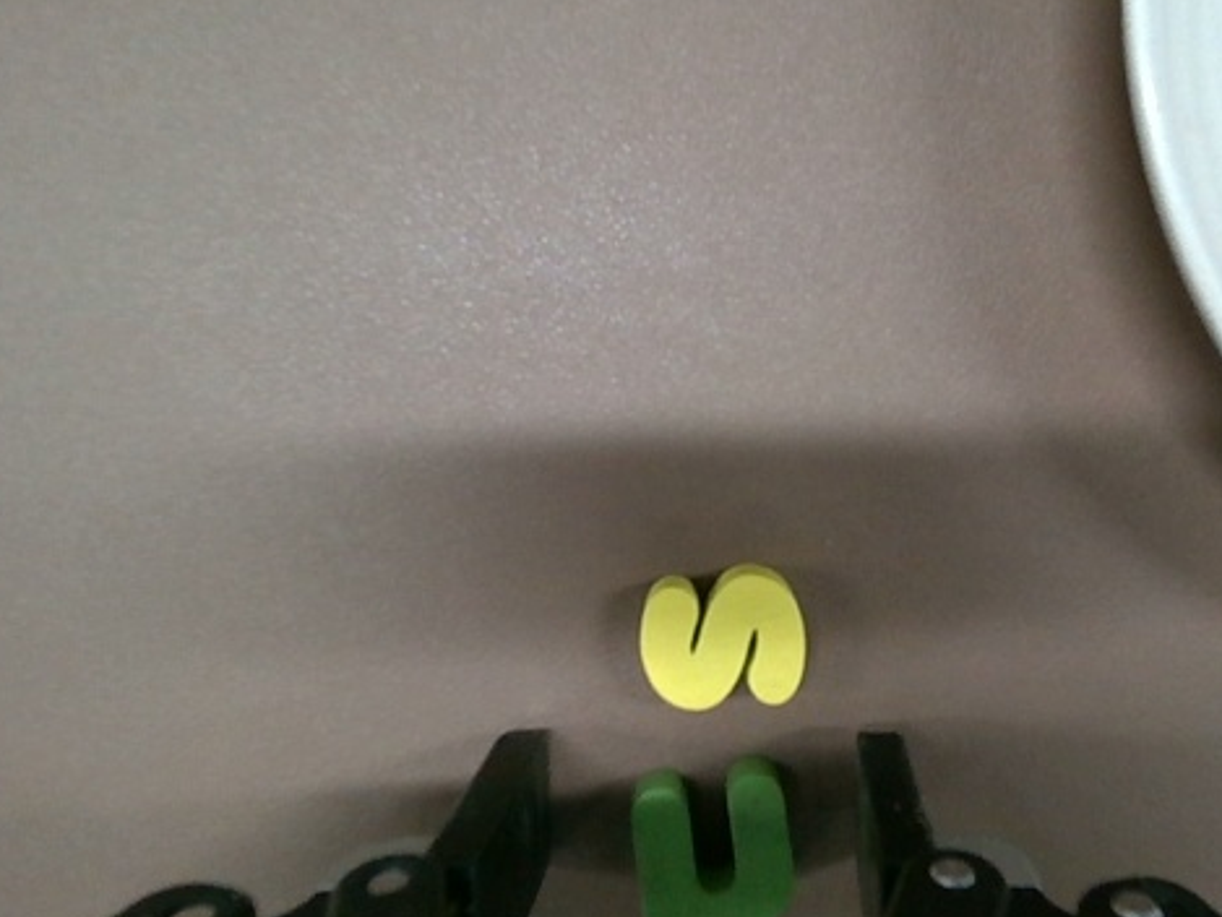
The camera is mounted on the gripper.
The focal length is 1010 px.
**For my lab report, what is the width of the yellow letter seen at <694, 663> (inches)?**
approx. 0.9 inches

